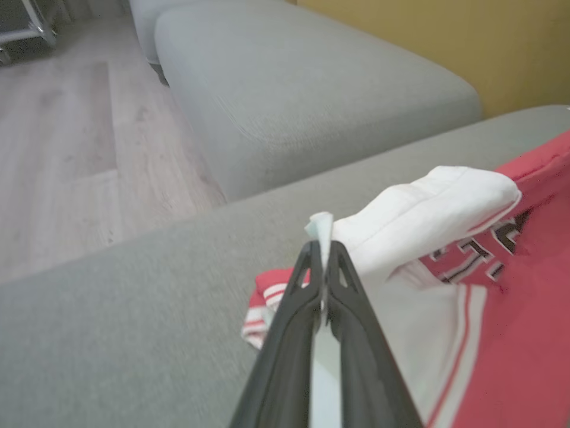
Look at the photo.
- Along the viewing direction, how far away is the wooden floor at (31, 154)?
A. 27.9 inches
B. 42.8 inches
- B.
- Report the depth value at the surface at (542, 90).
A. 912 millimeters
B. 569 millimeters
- B.
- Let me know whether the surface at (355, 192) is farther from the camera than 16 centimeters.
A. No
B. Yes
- B.
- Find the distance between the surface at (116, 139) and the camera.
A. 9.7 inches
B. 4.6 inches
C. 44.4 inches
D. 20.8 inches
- C.
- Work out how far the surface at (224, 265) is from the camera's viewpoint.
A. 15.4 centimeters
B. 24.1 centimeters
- B.
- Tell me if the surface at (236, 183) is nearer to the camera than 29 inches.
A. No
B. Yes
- B.
